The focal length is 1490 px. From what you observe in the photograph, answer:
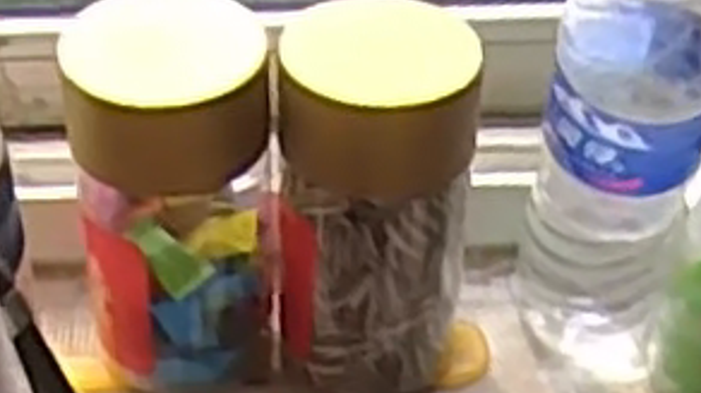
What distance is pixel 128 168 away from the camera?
54.3cm

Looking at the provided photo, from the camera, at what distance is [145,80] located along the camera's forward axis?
52.3cm

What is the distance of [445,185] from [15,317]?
0.164 meters

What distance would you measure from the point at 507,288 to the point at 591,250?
0.274 feet

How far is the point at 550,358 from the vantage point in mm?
630

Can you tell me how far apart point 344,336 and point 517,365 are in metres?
0.082

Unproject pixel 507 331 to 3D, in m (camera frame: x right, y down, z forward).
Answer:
(0.068, 0.058, 0.639)

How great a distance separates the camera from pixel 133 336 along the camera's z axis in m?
0.581

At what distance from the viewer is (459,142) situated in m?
0.551

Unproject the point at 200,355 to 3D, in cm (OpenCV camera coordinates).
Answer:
(-6.0, 6.4, 60.2)

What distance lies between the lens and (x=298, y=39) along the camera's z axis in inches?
21.38

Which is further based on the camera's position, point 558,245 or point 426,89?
point 558,245

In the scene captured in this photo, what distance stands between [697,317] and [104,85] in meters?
0.239

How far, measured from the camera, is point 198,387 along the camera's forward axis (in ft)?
1.978

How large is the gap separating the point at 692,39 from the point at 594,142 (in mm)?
55

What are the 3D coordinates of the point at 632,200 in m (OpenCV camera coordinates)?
(0.105, 0.001, 0.554)

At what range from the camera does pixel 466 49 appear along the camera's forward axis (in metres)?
0.537

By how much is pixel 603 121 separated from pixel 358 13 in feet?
0.330

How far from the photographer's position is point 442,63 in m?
0.535
